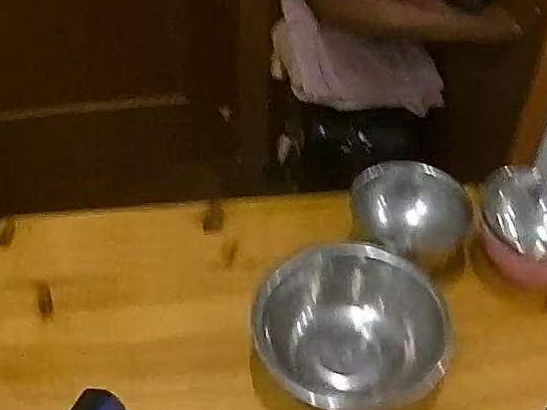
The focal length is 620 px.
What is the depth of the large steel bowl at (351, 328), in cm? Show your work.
True span ~ 15.1 cm
Edges: (252, 328), (450, 328)
Span in pixels = 450 - 252 = 198 px
Depth = focal length * true span / span in pixels = 620 * 15.1 / 198 = 47.3 cm
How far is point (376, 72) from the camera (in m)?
1.143
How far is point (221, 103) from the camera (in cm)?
155.3
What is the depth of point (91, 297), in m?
0.517
